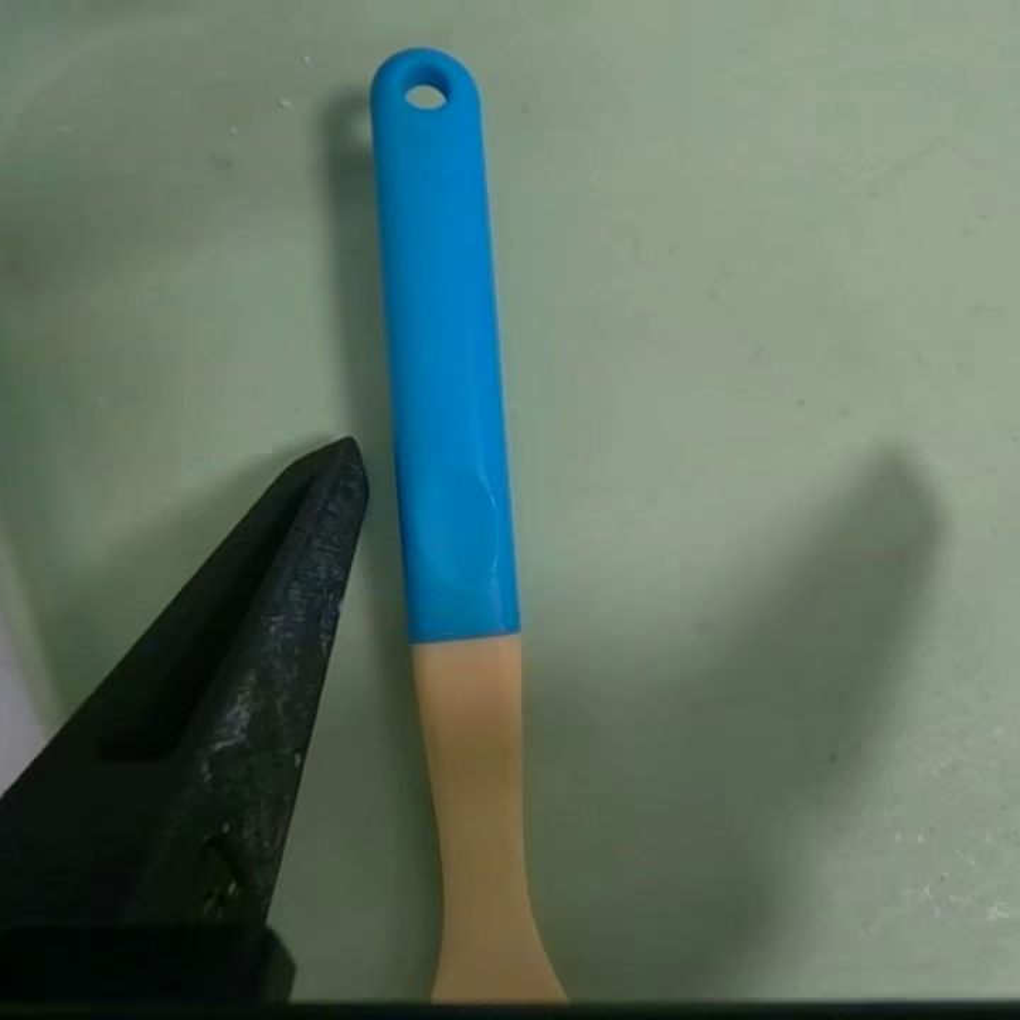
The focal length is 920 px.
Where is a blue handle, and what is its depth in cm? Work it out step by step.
Location: (429, 139)
Opposite edges: (388, 348), (498, 340)
Span in pixels = sqrt((498 - 388)^2 + (348 - 340)^2) = 110 px
Real span: about 1.4 cm
Distance = focal length * real span / span in pixels = 920 * 1.4 / 110 = 11.7 cm
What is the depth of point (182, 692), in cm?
8.0
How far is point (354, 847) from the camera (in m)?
0.124
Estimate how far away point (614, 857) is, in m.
0.130
